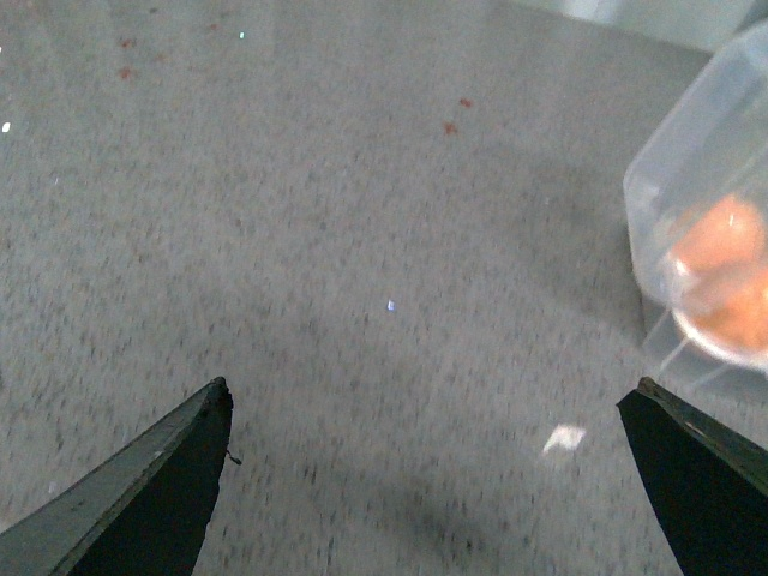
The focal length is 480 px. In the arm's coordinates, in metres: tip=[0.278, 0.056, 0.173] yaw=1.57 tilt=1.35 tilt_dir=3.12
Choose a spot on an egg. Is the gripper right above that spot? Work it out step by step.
Egg: at (729, 234)
Going straight down, the gripper lands at: (379, 561)
Error right in the image ≈ 0.160 m
Error up in the image ≈ 0.125 m
Image right, in the arm's axes = (cos(yaw), sin(yaw)) = (cos(1.57), sin(1.57)) = (0.001, 1.000)
Image up, in the arm's axes = (-sin(yaw), cos(yaw)) = (-1.000, 0.001)
Move = error right × image right + error up × image up = 0.160 × (0.001, 1.000) + 0.125 × (-1.000, 0.001) = (-0.125, 0.160) m
New position = tip + move = (0.278, 0.056) + (-0.125, 0.160) = (0.153, 0.216) m
Distance to move = √((-0.125)² + 0.160²) = 0.203 m
Lined up (within 0.02 m)? 0.203 ≥ 0.02, so no
